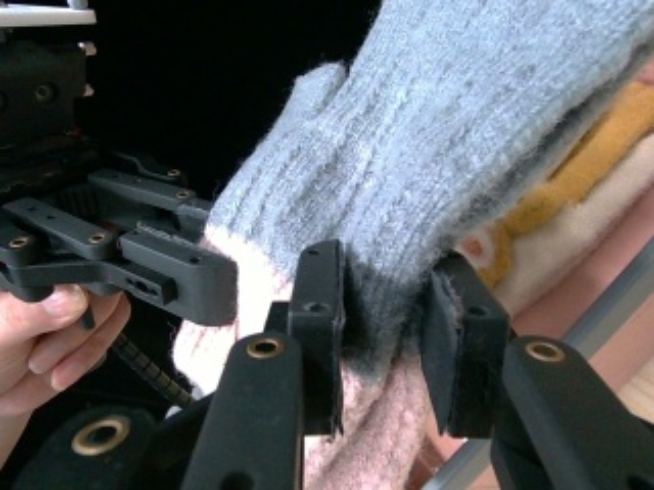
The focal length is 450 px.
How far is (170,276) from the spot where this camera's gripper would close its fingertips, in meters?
0.066

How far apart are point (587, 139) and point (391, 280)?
0.171 m

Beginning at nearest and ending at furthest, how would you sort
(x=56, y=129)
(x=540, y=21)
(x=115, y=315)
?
(x=540, y=21)
(x=56, y=129)
(x=115, y=315)

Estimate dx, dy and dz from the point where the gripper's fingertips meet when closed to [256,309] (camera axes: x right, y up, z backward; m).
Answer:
(-0.031, -0.012, -0.018)

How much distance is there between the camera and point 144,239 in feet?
0.470

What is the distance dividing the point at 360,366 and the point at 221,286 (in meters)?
0.057

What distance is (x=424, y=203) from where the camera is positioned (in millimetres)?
92

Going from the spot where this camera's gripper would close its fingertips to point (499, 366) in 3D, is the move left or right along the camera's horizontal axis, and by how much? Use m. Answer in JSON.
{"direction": "right", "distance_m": 0.018}

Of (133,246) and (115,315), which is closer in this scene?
(133,246)

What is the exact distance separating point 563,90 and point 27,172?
18.2cm

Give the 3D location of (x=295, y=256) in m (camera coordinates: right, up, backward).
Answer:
(-0.008, -0.003, -0.116)

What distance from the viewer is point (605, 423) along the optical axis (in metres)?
0.052

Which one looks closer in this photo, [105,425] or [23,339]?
[105,425]

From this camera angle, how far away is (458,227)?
9.2cm

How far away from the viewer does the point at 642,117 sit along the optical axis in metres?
0.190

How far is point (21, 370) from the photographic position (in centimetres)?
19.8

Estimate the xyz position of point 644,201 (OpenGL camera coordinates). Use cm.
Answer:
(14.9, 2.1, -20.5)

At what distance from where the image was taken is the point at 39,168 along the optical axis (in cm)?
17.4

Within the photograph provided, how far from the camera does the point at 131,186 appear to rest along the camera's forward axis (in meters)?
0.178

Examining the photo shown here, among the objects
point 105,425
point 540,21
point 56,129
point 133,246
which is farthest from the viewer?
point 56,129

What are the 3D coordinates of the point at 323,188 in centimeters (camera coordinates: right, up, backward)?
(-0.1, 1.5, -11.7)

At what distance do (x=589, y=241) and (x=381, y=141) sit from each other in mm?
139

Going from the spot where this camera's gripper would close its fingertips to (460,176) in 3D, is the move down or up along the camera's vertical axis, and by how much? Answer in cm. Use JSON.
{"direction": "up", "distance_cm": 2.0}

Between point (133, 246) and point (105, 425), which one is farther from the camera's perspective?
point (133, 246)

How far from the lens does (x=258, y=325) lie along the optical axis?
133mm

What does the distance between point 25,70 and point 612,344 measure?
219mm
